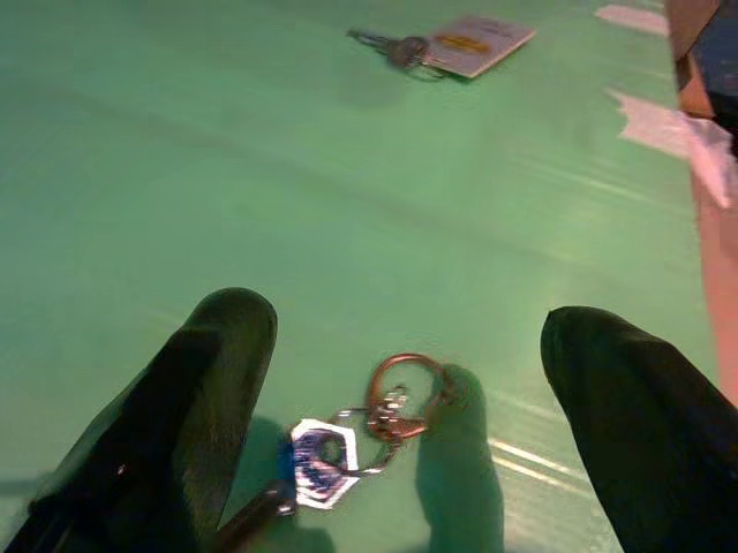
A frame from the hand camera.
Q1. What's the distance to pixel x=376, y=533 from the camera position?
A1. 11.1 cm

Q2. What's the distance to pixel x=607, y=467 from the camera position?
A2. 7.9 cm

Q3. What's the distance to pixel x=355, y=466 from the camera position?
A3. 12.0 cm

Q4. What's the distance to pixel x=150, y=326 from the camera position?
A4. 14.0 cm

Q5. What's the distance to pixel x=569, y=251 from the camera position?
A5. 17.9 cm

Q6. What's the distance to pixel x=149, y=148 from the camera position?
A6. 19.1 cm

